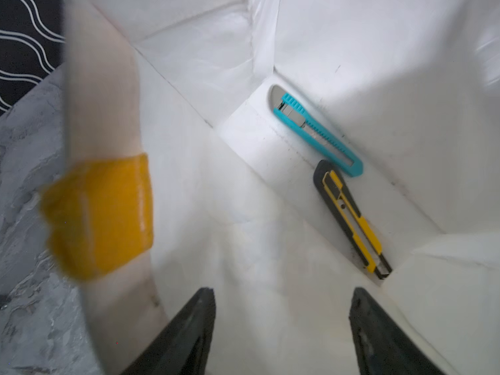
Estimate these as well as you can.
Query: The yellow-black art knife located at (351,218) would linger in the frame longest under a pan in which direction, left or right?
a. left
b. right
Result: b. right
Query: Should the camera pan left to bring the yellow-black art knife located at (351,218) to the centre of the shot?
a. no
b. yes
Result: a. no
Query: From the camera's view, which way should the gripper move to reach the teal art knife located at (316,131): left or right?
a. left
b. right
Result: b. right
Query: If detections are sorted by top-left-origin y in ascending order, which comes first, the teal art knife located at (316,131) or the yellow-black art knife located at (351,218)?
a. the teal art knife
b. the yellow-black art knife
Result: a. the teal art knife
